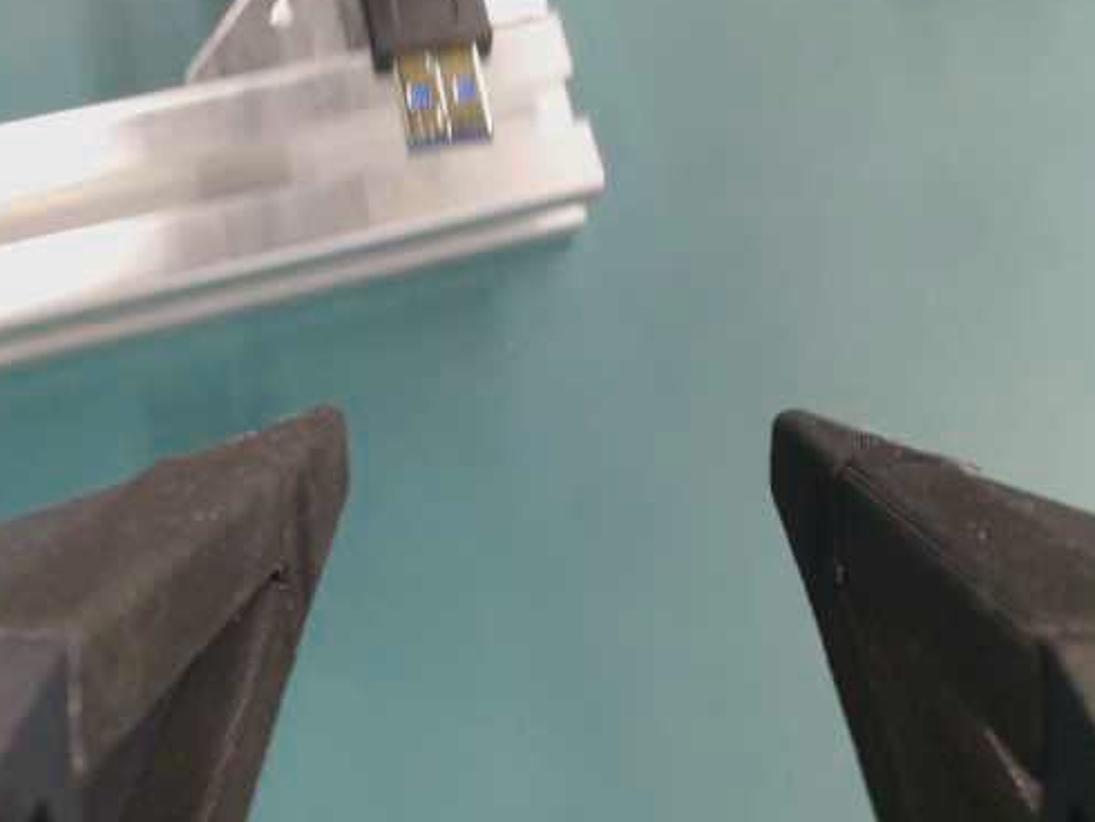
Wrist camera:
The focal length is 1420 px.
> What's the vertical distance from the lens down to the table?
243 mm
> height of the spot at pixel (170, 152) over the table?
28 mm
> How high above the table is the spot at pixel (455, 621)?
0 mm
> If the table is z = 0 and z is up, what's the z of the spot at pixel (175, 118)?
28 mm
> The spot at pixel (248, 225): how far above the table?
29 mm
